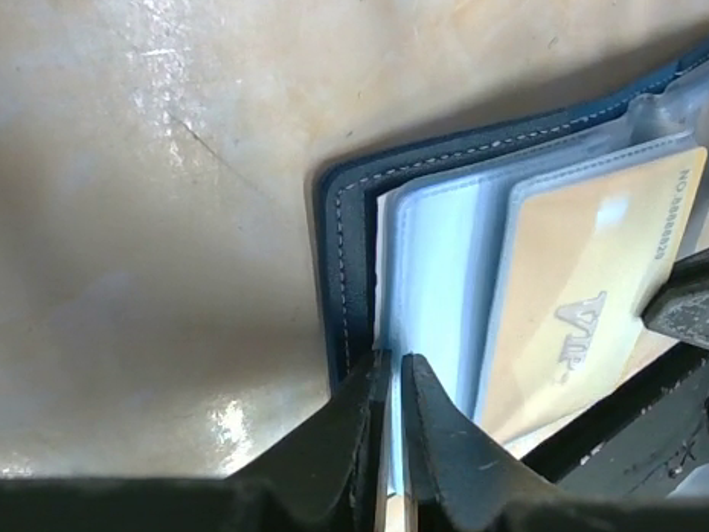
Q: Pixel (200, 93) vs pixel (571, 12): is the first one farther from the camera?
A: no
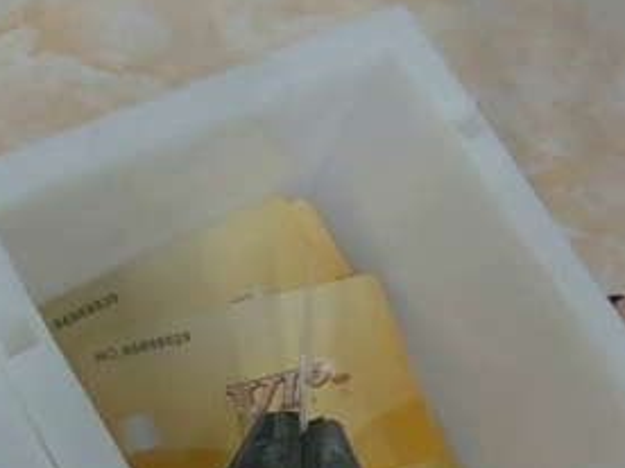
Q: Pixel (55, 21) vs pixel (474, 186): is the first one farther from the camera?
A: yes
